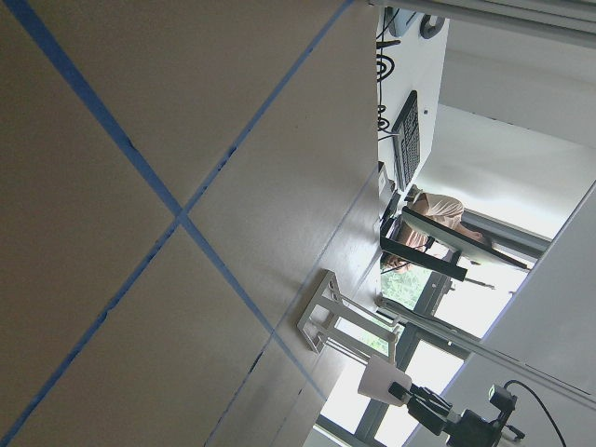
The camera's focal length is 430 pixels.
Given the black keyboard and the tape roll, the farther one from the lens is the black keyboard.
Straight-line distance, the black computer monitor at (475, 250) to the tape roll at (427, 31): 58.5 centimeters.
